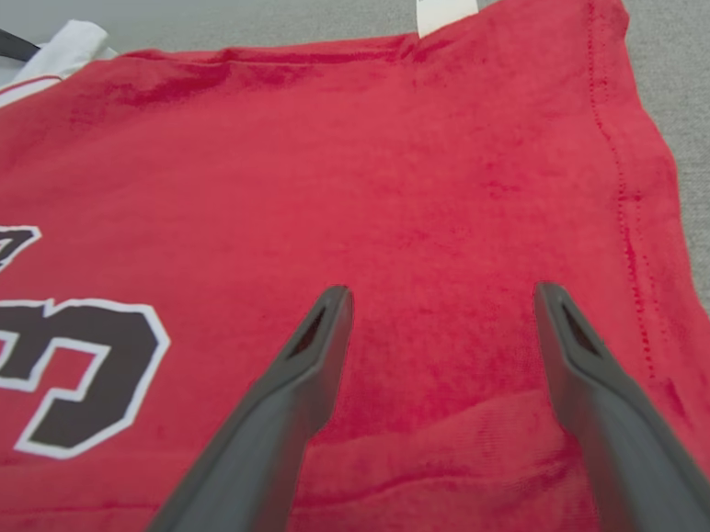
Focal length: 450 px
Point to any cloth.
(440, 291)
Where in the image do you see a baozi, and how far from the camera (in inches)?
Baozi not visible
